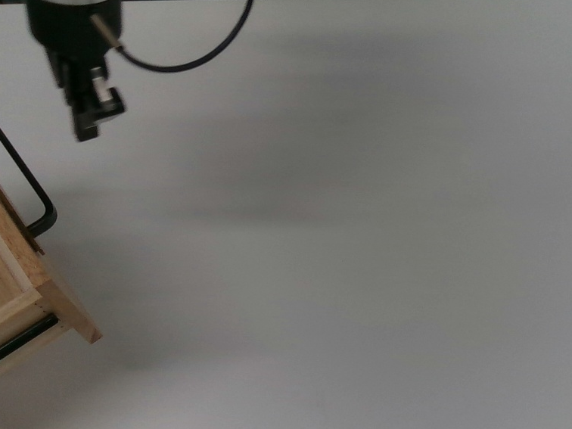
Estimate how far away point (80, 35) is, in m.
0.531
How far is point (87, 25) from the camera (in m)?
0.527
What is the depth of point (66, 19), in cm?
51.7
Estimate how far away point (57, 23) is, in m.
0.520
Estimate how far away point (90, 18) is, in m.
0.529
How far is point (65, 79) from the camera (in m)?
0.591
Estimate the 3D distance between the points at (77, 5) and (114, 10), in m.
0.027
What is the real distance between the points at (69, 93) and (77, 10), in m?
0.099
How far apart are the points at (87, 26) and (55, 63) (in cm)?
9.1
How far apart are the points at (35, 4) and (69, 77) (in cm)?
7.7
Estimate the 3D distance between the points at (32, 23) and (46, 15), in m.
0.023
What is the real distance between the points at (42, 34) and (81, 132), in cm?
13.5
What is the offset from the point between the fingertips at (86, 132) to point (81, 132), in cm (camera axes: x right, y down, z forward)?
0.1, 0.2, -1.5
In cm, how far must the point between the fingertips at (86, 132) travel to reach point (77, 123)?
2.6
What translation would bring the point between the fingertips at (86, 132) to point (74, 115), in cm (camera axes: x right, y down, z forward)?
0.1, -1.1, -3.2
